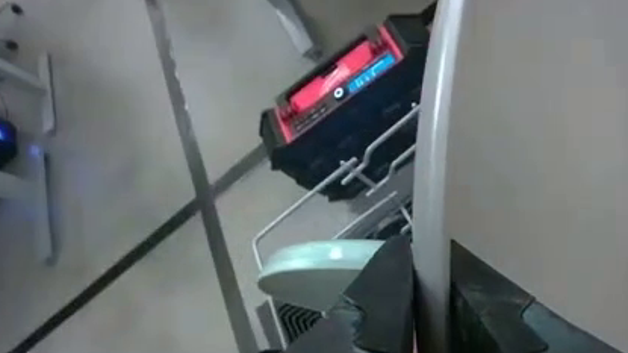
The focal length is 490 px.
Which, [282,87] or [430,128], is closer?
[430,128]

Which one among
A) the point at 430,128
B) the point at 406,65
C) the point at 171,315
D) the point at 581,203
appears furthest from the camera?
the point at 171,315

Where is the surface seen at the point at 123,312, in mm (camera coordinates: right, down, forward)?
(-722, 524, 1997)

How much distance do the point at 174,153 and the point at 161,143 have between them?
12.4 cm

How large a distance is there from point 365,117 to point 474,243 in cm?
116.9

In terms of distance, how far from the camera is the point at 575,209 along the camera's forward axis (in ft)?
0.500

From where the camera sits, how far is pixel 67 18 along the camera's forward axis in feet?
10.599

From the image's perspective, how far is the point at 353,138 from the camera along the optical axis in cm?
131.6

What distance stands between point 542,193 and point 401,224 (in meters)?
0.366

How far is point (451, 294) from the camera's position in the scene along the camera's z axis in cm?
8.0

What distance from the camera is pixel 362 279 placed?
3.19 inches

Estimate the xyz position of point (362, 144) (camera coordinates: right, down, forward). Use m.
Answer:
(0.137, -0.088, 1.347)

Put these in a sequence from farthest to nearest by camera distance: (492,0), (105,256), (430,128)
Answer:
1. (105,256)
2. (492,0)
3. (430,128)

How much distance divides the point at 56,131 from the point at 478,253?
3034mm

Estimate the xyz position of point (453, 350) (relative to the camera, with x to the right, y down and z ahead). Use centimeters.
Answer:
(2.3, 2.9, 8.0)

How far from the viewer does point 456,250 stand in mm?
92

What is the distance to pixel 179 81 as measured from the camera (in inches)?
91.95

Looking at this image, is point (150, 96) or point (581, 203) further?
point (150, 96)

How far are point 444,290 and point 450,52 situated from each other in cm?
4.3

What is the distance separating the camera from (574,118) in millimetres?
152

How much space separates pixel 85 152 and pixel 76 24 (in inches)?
40.30

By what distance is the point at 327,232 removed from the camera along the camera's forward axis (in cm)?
157.0

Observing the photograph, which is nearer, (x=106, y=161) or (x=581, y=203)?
(x=581, y=203)
